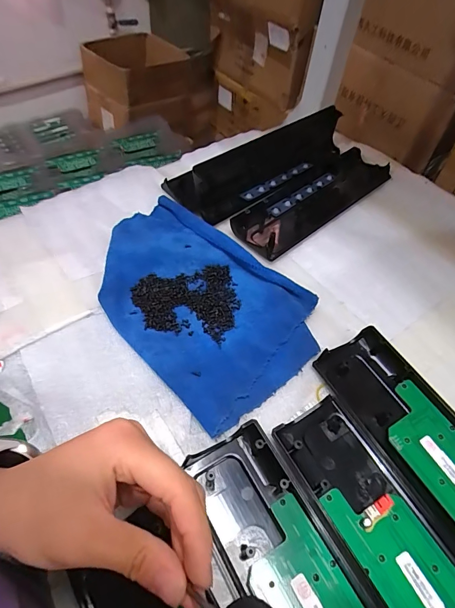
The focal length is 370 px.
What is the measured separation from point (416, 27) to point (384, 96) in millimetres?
174

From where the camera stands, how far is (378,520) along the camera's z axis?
251 millimetres

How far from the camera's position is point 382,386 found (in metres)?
0.315

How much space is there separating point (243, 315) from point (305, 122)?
0.280 meters

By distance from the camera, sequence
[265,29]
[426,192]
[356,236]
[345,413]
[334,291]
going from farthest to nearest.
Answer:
1. [265,29]
2. [426,192]
3. [356,236]
4. [334,291]
5. [345,413]

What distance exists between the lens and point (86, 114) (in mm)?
1492

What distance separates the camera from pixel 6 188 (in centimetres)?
78.4

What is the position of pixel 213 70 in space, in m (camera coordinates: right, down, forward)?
(-0.056, -0.959, 1.522)

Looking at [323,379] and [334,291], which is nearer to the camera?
[323,379]

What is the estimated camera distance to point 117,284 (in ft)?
1.176

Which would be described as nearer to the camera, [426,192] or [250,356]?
[250,356]

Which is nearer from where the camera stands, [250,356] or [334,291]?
[250,356]

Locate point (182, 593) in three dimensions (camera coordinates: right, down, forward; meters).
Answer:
(-0.021, 0.133, 0.171)

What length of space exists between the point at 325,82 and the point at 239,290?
36.3cm

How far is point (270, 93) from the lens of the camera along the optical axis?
1.414 meters

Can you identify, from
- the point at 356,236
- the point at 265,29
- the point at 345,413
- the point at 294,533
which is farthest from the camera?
the point at 265,29

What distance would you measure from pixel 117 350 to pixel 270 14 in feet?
4.198

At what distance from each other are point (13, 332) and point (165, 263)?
153mm

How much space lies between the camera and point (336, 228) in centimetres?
44.1

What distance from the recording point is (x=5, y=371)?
1.032 ft

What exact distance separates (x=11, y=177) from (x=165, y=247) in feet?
1.962

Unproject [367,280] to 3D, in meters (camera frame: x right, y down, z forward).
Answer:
(0.148, -0.025, 0.392)

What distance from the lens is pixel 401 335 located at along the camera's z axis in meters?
0.356
